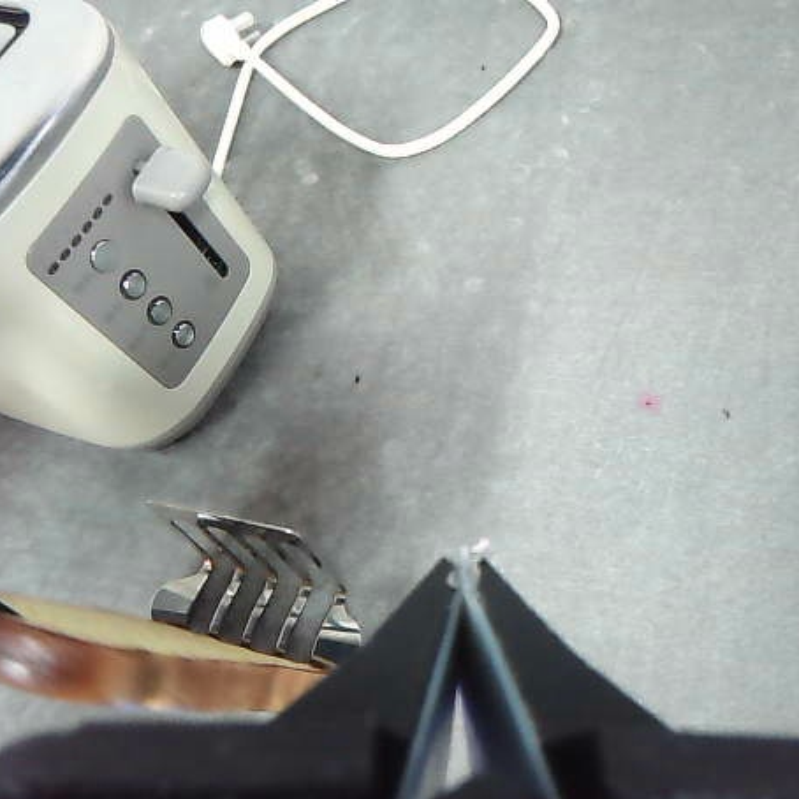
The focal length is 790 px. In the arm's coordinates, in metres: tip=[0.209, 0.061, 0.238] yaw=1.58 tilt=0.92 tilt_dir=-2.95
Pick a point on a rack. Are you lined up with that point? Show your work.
Rack: pixel (254, 590)
Going straight down, the gripper lands at: (599, 756)
Gap right in the picture ~ -0.164 m
Gap up in the picture ~ 0.079 m
Picture right, in the arm's axes = (cos(yaw), sin(yaw)) = (cos(1.58), sin(1.58)) = (-0.009, 1.000)
Picture up, in the arm's axes = (-sin(yaw), cos(yaw)) = (-1.000, -0.009)
Move = gap right * picture right + gap up * picture up = -0.164 * (-0.009, 1.000) + 0.079 * (-1.000, -0.009) = (-0.078, -0.165) m
New position = tip + move = (0.209, 0.061) + (-0.078, -0.165) = (0.131, -0.104) m
Length of the move = sqrt((-0.078)**2 + (-0.165)**2) = 0.183 m
Lined up (within 0.02 m)? 0.183 >= 0.02, so no
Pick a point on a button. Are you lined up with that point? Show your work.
Button: pixel (134, 284)
Going straight down, the gripper lands at: (599, 756)
Gap right in the picture ~ -0.186 m
Gap up in the picture ~ 0.188 m
Picture right, in the arm's axes = (cos(yaw), sin(yaw)) = (cos(1.58), sin(1.58)) = (-0.009, 1.000)
Picture up, in the arm's axes = (-sin(yaw), cos(yaw)) = (-1.000, -0.009)
Move = gap right * picture right + gap up * picture up = -0.186 * (-0.009, 1.000) + 0.188 * (-1.000, -0.009) = (-0.186, -0.188) m
New position = tip + move = (0.209, 0.061) + (-0.186, -0.188) = (0.023, -0.127) m
Length of the move = sqrt((-0.186)**2 + (-0.188)**2) = 0.264 m
Lined up (within 0.02 m)? 0.264 >= 0.02, so no
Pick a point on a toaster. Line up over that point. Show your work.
Toaster: pixel (6, 231)
Going straight down, the gripper lands at: (599, 756)
Gap right in the picture ~ -0.195 m
Gap up in the picture ~ 0.166 m
Picture right, in the arm's axes = (cos(yaw), sin(yaw)) = (cos(1.58), sin(1.58)) = (-0.009, 1.000)
Picture up, in the arm's axes = (-sin(yaw), cos(yaw)) = (-1.000, -0.009)
Move = gap right * picture right + gap up * picture up = -0.195 * (-0.009, 1.000) + 0.166 * (-1.000, -0.009) = (-0.164, -0.196) m
New position = tip + move = (0.209, 0.061) + (-0.164, -0.196) = (0.045, -0.135) m
Length of the move = sqrt((-0.164)**2 + (-0.196)**2) = 0.256 m
Lined up before moving (within 0.02 m)? 0.256 >= 0.02, so no
